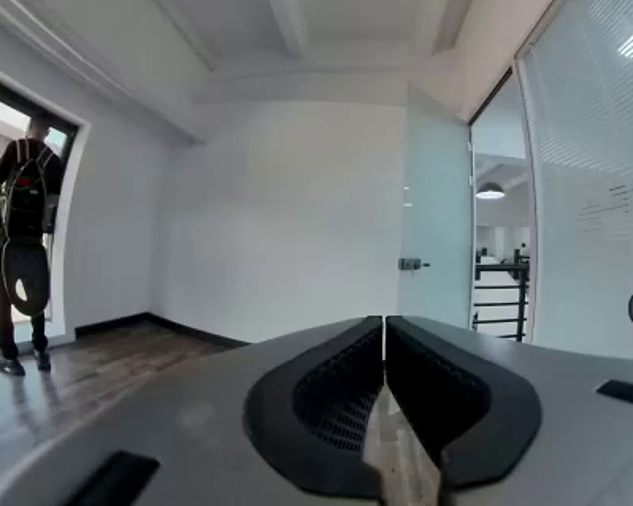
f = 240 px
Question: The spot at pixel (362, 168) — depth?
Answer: I'd estimate 202 centimetres.

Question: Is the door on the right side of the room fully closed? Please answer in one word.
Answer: No

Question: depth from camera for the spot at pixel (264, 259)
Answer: 224 centimetres, roughly.

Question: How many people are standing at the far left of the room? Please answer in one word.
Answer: One

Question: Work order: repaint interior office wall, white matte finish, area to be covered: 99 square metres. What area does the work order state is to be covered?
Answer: The work order states that 99 square metres are to be covered.

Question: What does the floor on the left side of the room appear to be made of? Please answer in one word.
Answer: Wood

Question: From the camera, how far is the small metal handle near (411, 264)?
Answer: That's 141 centimetres.

